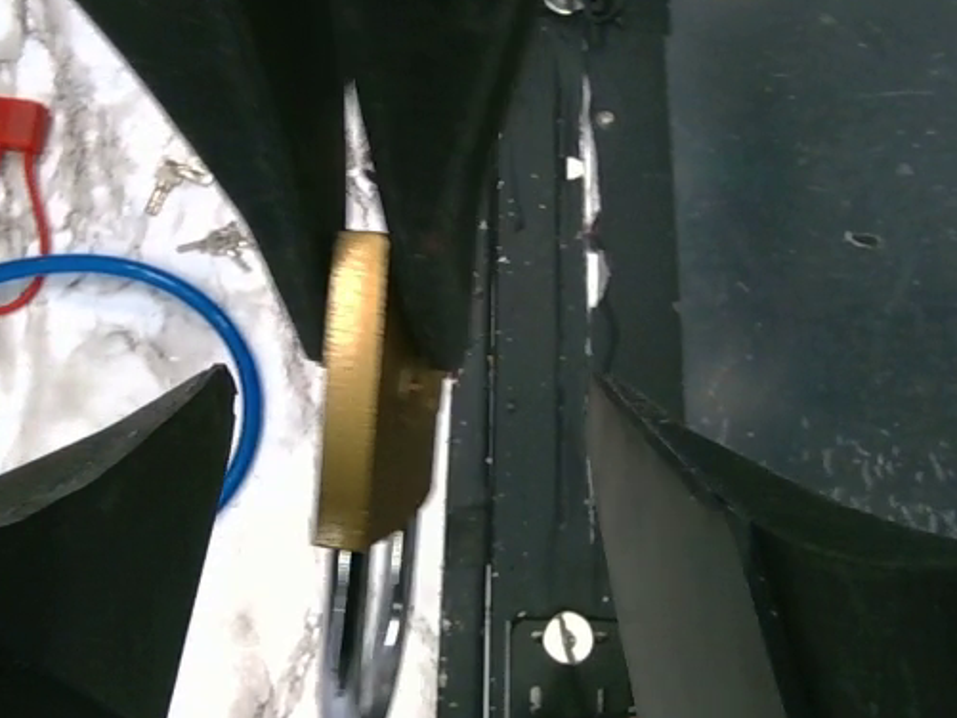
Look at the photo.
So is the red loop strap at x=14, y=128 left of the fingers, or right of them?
Left.
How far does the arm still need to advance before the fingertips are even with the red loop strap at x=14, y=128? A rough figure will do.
Approx. 12 inches.
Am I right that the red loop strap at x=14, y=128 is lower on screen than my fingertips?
No.
